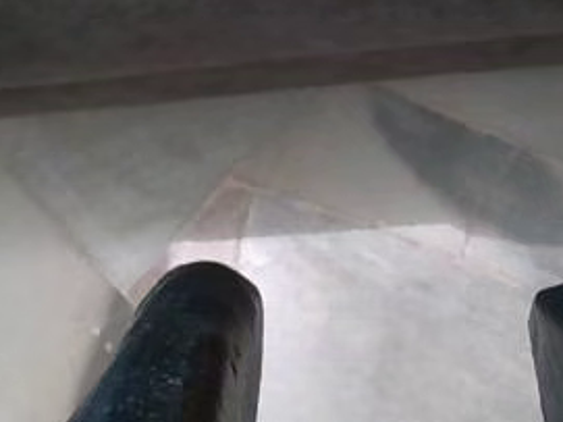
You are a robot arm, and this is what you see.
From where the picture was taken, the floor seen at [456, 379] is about 645 mm away.
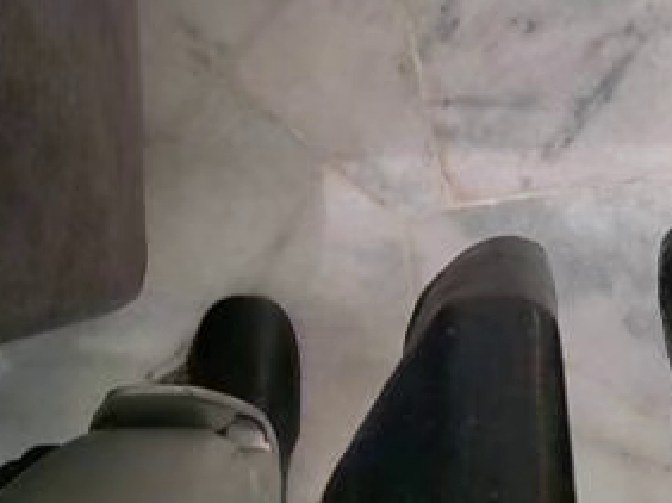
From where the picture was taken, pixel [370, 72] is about 645 mm away.
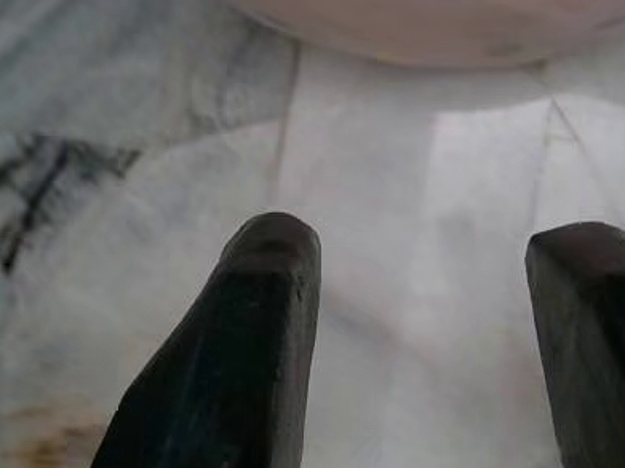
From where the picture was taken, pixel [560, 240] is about 88 mm away.
